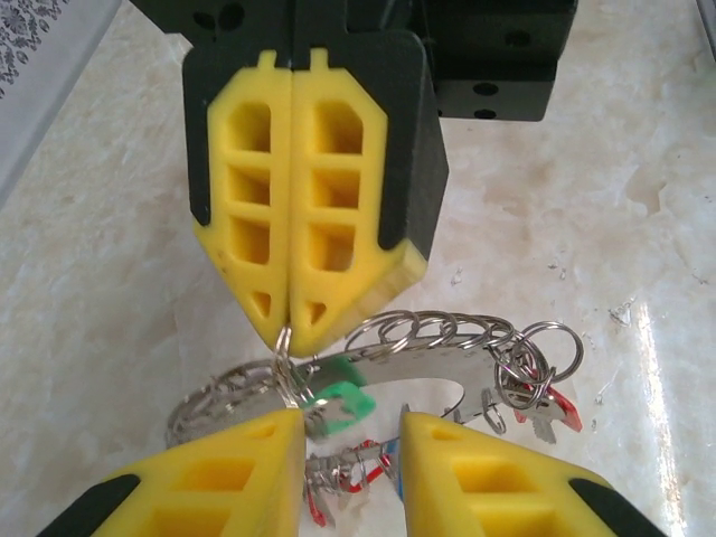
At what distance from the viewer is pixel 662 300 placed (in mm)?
301

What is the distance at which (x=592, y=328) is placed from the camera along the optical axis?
0.302 m

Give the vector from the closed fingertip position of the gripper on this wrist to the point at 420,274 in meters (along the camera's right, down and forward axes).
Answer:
(0.016, -0.034, 0.012)

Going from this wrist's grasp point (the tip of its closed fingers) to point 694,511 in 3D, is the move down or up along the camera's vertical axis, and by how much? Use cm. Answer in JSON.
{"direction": "down", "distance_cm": 10.1}

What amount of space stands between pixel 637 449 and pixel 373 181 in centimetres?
27.7

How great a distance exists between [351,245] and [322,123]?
0.089 feet

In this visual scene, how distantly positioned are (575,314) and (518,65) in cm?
24.5

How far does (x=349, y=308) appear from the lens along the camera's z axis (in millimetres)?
94

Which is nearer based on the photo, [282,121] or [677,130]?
[282,121]

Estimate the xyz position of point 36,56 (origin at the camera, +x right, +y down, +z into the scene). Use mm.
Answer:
(-397, -272, 550)

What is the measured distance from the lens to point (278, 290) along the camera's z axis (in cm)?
9.8

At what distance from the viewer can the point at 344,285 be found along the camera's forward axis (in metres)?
0.092

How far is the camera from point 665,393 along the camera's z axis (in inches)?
10.85

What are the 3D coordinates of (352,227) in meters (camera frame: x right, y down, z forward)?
(0.000, -0.009, 0.090)

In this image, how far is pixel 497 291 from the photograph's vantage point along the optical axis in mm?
327

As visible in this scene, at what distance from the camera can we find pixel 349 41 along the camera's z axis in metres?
0.081

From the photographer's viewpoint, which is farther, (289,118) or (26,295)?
(26,295)

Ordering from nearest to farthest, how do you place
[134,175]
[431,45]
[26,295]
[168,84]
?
[431,45]
[26,295]
[134,175]
[168,84]

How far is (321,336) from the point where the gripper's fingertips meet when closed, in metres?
0.022

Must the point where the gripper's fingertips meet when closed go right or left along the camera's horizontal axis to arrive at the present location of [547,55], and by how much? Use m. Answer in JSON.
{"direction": "right", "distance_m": 0.046}

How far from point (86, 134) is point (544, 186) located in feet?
1.635

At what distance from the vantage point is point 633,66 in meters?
0.400

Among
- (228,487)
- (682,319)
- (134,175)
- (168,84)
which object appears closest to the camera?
(228,487)

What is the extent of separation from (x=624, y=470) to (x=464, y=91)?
257 millimetres

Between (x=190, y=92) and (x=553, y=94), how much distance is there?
400mm

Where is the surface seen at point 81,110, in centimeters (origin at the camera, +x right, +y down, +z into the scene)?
(-33.0, -19.8, 53.3)

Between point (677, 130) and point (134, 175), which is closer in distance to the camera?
point (677, 130)
